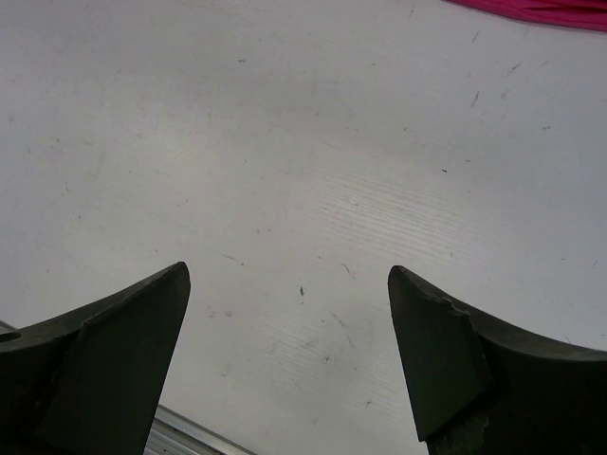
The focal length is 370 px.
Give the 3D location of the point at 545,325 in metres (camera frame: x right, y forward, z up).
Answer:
(0.198, 0.301, -0.076)

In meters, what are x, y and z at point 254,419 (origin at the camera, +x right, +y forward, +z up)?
(-0.045, 0.336, -0.170)

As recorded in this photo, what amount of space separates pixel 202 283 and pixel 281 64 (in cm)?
22.5

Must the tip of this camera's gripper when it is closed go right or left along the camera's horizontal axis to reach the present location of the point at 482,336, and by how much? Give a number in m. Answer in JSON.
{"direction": "right", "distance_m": 0.045}

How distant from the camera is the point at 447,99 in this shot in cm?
33.0

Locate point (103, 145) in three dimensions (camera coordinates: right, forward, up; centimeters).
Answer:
(-20.9, 38.5, 9.2)

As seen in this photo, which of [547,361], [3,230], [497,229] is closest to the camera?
[547,361]

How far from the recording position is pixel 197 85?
14.66 inches

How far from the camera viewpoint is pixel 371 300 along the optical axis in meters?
0.327

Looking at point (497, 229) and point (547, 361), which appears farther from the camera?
point (497, 229)

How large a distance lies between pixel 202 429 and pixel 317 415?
0.360ft

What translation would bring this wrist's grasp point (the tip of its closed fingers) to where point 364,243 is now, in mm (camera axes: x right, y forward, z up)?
(60, 182, 8)

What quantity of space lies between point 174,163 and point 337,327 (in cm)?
22.4

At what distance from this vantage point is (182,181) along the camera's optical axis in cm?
36.6

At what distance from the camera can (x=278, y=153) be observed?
1.156 feet

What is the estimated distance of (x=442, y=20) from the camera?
337 millimetres

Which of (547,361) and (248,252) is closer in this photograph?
(547,361)

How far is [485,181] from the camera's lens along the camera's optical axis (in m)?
0.319

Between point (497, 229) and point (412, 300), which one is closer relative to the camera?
point (412, 300)

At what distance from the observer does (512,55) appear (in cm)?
32.4

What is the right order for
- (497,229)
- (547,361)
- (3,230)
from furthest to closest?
(3,230), (497,229), (547,361)

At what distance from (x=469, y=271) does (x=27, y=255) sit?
0.442 m

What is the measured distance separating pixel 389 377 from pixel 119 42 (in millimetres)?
432

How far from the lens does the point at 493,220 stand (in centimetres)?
31.5

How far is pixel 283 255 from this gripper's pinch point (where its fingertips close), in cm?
19.4

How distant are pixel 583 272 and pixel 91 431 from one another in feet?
1.155

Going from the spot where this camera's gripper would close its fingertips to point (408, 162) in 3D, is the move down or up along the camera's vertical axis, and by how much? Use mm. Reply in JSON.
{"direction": "up", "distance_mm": 80}
